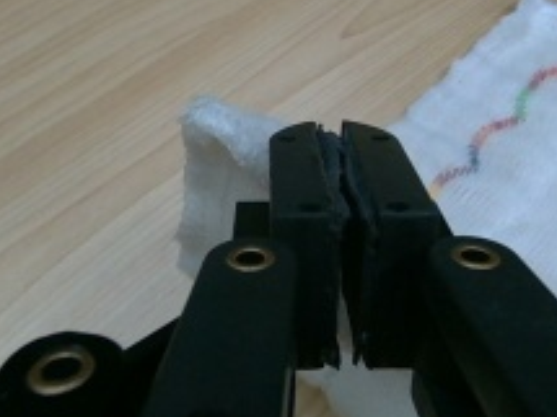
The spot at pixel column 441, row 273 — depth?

About 7.3 cm

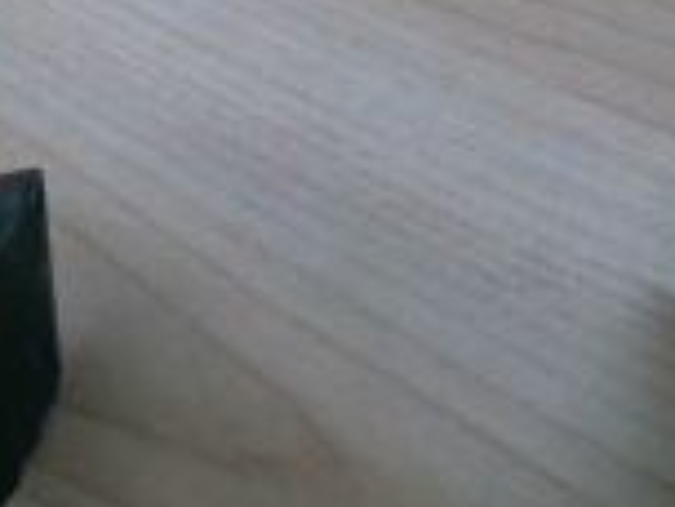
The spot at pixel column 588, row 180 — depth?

About 11.9 cm

